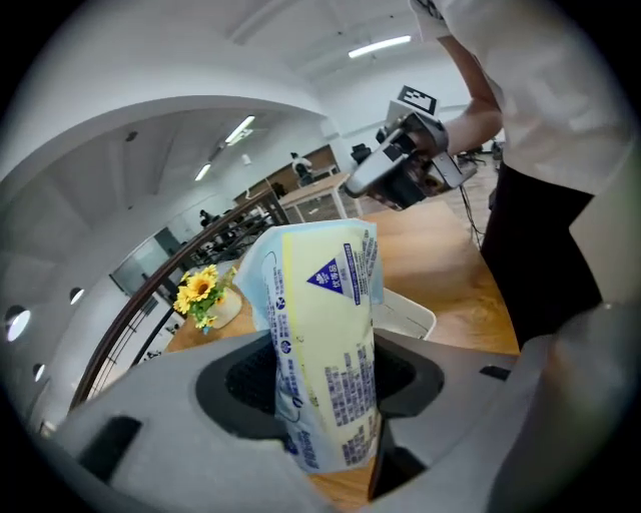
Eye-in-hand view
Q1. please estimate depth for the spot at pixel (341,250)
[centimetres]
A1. 7.9 cm

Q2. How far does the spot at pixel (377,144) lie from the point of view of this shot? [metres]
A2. 3.397 m

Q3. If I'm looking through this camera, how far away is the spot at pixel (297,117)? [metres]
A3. 3.658 m

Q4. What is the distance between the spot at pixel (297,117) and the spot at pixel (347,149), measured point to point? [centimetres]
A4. 192.0 cm

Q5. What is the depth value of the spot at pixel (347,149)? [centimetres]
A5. 370.1 cm

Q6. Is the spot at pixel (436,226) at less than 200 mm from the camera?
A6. no

